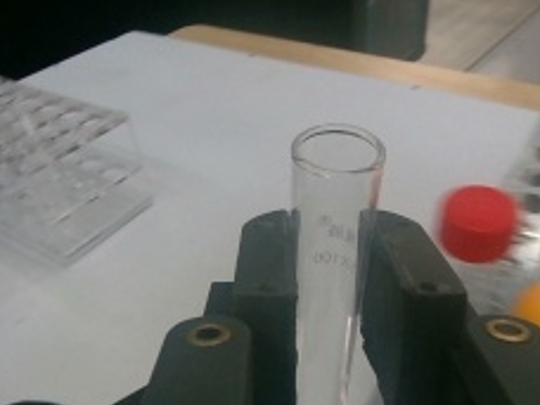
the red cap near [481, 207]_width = 1.9 cm
